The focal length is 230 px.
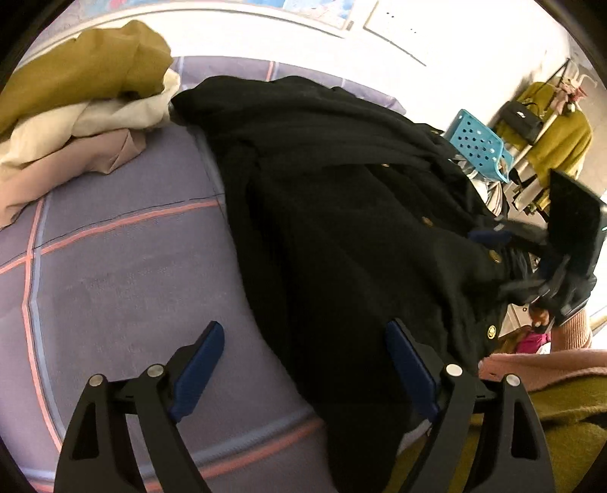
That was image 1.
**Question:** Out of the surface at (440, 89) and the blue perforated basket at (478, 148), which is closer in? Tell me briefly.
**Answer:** The surface at (440, 89), by the look of it.

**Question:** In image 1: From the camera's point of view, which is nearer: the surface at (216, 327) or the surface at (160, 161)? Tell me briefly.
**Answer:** Looks like the surface at (216, 327).

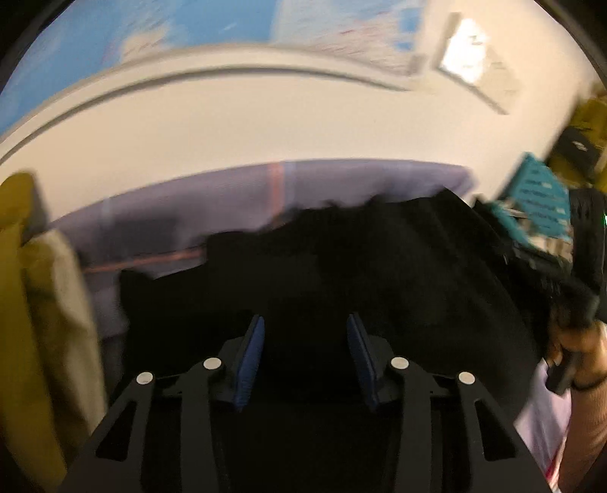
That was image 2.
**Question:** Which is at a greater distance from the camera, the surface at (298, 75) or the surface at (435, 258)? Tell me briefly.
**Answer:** The surface at (435, 258) lies farther out.

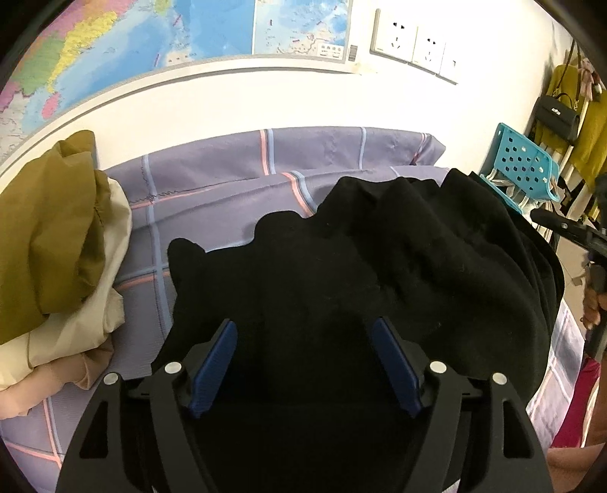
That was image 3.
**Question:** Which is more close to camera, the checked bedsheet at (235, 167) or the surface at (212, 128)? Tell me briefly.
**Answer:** The surface at (212, 128), I think.

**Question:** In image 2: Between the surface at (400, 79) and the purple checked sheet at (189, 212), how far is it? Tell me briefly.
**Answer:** Straight line: 10.0in.

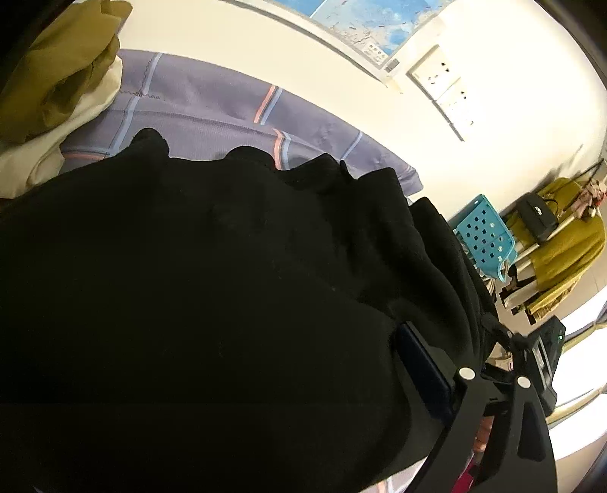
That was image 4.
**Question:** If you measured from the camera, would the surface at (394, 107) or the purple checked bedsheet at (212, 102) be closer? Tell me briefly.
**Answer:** The purple checked bedsheet at (212, 102) is nearer the lens.

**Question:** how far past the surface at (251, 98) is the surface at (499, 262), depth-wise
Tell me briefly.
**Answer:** Looks like 11.7in.

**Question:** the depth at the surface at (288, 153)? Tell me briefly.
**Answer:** 9.8in or so.

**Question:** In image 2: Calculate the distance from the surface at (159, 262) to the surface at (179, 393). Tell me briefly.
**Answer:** roughly 6.8in

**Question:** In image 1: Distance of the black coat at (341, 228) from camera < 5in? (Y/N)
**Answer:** N.

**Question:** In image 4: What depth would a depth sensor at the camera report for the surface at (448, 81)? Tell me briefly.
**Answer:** 10.9in or so.

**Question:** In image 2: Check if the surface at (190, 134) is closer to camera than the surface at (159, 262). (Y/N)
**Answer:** Y.

